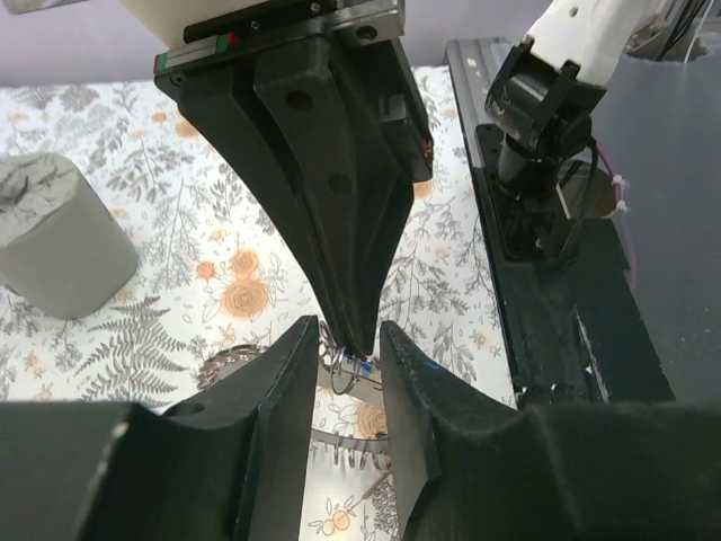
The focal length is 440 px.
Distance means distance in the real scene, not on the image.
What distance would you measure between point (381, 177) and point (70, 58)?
2.269 ft

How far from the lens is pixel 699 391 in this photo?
350mm

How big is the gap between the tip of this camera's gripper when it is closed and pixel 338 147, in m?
0.059

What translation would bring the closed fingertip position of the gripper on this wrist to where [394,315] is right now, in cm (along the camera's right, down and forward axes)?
(4.1, 1.9, 25.3)

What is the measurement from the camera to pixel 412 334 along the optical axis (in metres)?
0.391

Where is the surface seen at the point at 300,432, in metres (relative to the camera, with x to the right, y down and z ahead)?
(-0.012, 0.036, 0.102)

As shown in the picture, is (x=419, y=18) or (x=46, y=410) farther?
(x=419, y=18)

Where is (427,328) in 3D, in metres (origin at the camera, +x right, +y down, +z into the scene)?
(0.067, 0.048, 0.394)

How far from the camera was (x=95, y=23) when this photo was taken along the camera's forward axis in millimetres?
604

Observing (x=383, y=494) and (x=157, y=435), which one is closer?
(x=157, y=435)

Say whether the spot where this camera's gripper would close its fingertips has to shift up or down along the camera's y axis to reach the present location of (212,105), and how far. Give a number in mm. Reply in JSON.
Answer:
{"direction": "up", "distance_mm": 68}

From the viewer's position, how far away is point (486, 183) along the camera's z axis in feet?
1.594

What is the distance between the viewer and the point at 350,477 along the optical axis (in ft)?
1.080

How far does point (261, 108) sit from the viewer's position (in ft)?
0.458

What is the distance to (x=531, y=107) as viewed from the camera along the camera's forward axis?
0.363m

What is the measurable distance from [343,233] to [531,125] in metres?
0.280

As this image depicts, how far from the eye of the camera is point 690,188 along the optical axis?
0.469 meters

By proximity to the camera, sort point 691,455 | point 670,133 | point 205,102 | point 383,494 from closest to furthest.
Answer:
point 691,455 → point 205,102 → point 383,494 → point 670,133

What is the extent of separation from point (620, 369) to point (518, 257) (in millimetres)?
129

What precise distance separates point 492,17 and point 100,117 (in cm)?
56.3

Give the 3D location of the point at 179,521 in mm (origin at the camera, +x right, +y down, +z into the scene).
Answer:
(-16, 23, 41)

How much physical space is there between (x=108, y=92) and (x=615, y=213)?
675mm

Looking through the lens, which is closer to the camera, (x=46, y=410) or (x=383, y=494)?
(x=46, y=410)

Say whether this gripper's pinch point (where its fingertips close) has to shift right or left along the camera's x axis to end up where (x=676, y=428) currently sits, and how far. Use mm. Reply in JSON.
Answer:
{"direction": "right", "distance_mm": 26}

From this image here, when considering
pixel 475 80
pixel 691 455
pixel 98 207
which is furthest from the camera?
pixel 475 80

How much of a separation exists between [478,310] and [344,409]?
15.0 centimetres

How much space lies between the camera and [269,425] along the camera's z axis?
0.216ft
